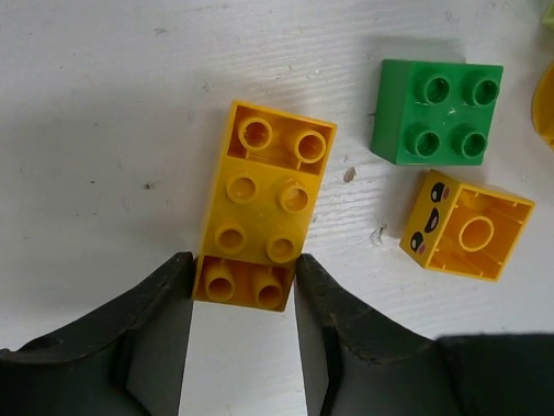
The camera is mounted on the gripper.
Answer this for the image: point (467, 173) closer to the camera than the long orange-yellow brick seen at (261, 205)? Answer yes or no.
No

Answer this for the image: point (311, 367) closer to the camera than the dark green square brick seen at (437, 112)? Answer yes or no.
Yes

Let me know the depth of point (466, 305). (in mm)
188mm

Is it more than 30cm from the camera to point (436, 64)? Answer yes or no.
No

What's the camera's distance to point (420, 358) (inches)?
1.6in

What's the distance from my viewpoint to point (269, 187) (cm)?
12.9cm

